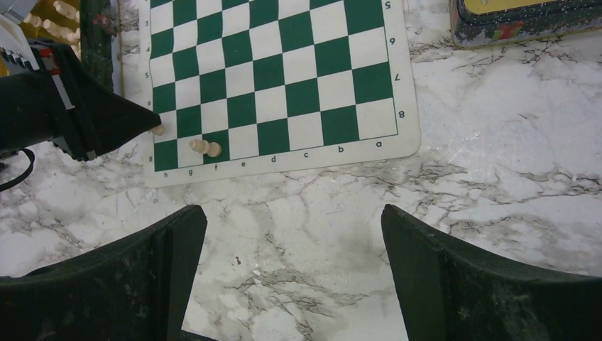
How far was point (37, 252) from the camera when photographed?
455 mm

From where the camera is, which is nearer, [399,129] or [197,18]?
[399,129]

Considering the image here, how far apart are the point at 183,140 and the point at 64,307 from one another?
1.103 feet

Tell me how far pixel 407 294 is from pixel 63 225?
19.96 inches

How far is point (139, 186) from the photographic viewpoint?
398 millimetres

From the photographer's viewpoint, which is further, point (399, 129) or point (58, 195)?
point (58, 195)

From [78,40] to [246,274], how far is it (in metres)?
0.418

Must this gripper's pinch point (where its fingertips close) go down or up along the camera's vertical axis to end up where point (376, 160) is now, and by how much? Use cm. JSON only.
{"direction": "up", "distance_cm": 3.0}

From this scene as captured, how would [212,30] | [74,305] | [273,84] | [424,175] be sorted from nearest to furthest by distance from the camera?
[74,305]
[424,175]
[273,84]
[212,30]

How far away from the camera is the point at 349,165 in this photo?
30.9cm

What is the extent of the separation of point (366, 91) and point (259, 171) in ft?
0.461

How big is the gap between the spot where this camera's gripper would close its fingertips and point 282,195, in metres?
0.182

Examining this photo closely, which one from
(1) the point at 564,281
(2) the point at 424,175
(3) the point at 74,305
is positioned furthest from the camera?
(2) the point at 424,175

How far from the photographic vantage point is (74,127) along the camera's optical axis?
0.874 ft

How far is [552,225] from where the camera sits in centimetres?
25.0

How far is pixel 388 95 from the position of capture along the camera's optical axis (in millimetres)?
299

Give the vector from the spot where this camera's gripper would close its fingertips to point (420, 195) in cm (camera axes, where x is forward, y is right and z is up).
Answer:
(13.6, 11.4, -0.2)

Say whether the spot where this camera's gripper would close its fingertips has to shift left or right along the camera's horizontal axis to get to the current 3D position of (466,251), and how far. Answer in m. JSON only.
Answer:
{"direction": "right", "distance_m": 0.052}

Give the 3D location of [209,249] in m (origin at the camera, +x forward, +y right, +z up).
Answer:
(0.356, -0.108, -0.088)

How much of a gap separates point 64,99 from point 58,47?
0.040 metres

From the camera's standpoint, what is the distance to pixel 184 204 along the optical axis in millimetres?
372

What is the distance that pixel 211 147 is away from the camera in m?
0.356

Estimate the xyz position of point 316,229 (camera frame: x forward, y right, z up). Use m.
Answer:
(0.315, 0.014, -0.058)

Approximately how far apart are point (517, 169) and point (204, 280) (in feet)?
1.105

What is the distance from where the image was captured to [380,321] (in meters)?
0.289

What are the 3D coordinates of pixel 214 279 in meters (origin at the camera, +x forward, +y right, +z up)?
(0.352, -0.102, -0.122)

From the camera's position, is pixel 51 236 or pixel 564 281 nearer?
pixel 564 281
